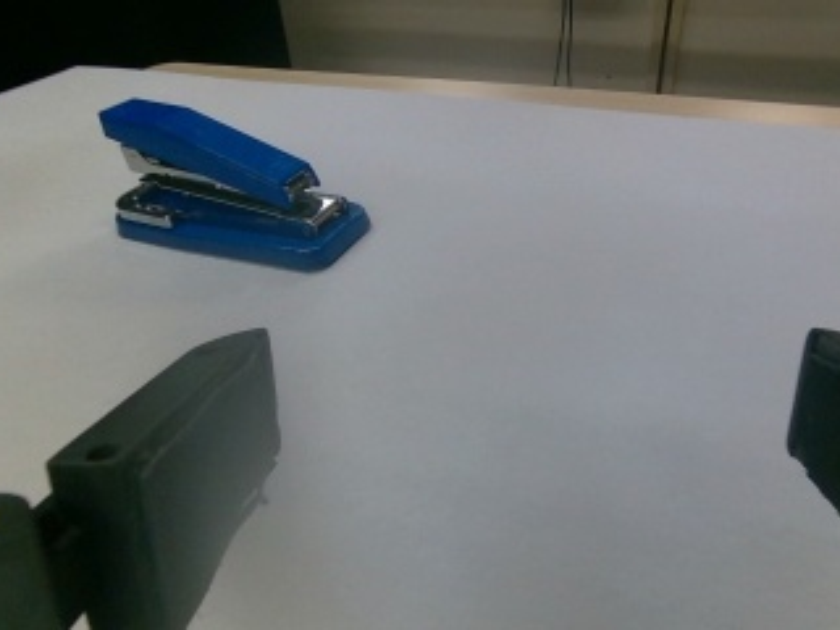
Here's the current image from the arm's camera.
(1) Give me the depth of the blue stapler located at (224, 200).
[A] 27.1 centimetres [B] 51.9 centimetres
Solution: [A]
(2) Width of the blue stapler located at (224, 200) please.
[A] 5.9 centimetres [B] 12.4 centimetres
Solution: [A]
